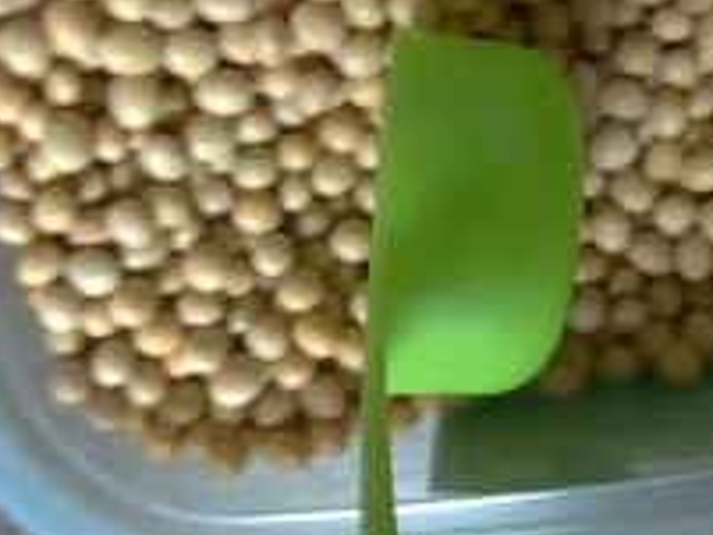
The distance from the camera to the spot at pixel x=207, y=1 is 152 mm.
The distance from the camera to the spot at pixel x=257, y=62 is 155 mm.
The distance from the camera to the spot at pixel x=576, y=15 is 150 mm.
The distance from the camera to the spot at pixel x=349, y=224 is 162 mm.
The distance from the camera to the spot at pixel x=473, y=111 is 130 mm.
The distance from the camera to the spot at pixel x=579, y=405 is 166 mm.
The spot at pixel x=324, y=30 is at a depth of 152 mm.
The estimated distance from the spot at pixel x=349, y=224 to the spot at pixel x=576, y=15 is 42 mm.
